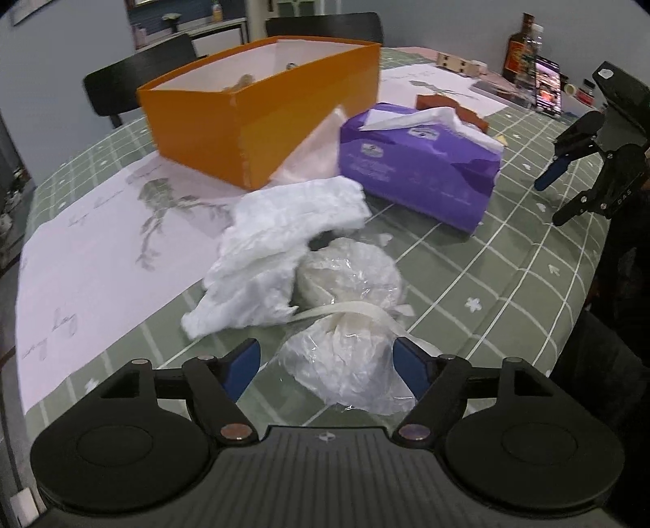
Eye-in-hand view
1. The spot at pixel (246, 393) or the spot at pixel (533, 294), which one's closer?
For the spot at pixel (533, 294) versus the spot at pixel (246, 393), closer to the camera is the spot at pixel (246, 393).
2. The spot at pixel (426, 152) and the spot at pixel (247, 39): distance (m)?
The estimated distance from the spot at pixel (247, 39) to the spot at pixel (426, 152) is 2.164 m.
3. What's the 3D distance the spot at pixel (246, 393) to the spot at pixel (458, 237) (m)?
The 3D distance between the spot at pixel (246, 393) and the spot at pixel (458, 237) comes to 0.226 m.
4. Estimate depth: the spot at pixel (458, 237). Report lengths in m.
The distance from the camera to the spot at pixel (458, 237) is 0.268 m.
